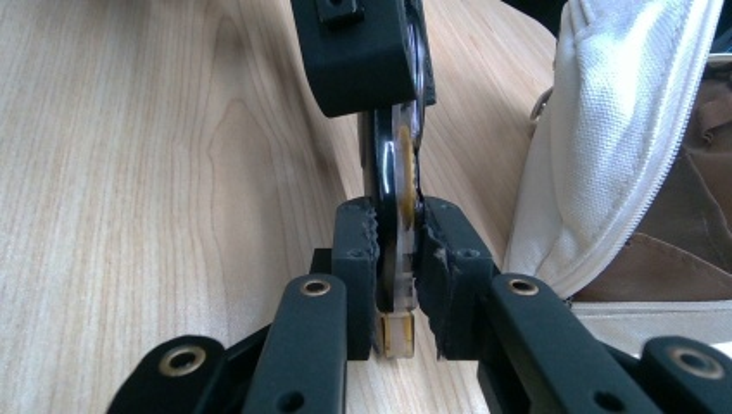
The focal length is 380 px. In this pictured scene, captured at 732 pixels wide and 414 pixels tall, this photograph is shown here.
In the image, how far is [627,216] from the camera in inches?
4.02

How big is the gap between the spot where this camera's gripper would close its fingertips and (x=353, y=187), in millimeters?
44

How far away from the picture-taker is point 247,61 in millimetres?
167

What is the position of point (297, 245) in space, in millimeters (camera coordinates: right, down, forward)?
(-22, 13, 123)

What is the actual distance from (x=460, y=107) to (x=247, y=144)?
6.09 inches

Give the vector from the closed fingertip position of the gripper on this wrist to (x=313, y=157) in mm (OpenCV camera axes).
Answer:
(-30, -26, 38)

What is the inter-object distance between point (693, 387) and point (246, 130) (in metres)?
0.139

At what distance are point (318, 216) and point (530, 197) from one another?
9.9 centimetres

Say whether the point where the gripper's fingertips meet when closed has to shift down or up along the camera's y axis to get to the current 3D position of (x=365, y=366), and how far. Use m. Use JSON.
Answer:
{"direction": "down", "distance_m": 0.036}

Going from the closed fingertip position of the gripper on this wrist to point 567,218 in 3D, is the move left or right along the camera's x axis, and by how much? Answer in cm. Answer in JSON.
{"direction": "right", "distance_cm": 5.4}

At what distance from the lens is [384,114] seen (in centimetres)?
8.6

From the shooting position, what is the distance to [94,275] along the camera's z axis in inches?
3.55

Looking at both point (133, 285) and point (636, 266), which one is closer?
point (133, 285)

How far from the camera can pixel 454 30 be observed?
0.335 m

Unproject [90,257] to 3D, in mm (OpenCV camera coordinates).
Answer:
(-68, 13, 92)

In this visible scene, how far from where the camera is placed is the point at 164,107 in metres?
0.130

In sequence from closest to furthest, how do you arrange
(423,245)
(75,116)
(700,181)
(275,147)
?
(423,245), (75,116), (275,147), (700,181)

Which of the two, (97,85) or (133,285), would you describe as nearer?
(133,285)

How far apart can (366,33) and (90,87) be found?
0.099m

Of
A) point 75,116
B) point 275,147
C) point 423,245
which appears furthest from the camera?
point 275,147

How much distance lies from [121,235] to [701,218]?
212 millimetres

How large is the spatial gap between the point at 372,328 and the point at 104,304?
0.209ft

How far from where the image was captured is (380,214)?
0.304 ft

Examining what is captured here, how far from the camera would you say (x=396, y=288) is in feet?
0.301

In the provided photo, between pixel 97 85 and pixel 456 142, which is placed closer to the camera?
pixel 97 85

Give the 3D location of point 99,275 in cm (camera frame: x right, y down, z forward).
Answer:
(-6.5, 1.7, 9.1)

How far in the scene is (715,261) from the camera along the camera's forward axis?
13.6 cm
